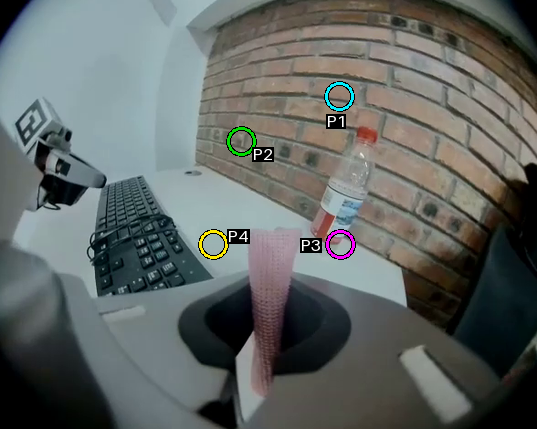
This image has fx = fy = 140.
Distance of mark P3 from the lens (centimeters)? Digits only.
29.0

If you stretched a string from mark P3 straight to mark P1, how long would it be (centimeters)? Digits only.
33.6

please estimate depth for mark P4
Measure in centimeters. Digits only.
22.1

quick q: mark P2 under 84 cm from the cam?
yes

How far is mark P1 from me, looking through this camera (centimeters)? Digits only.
22.1

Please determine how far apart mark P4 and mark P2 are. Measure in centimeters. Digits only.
35.4

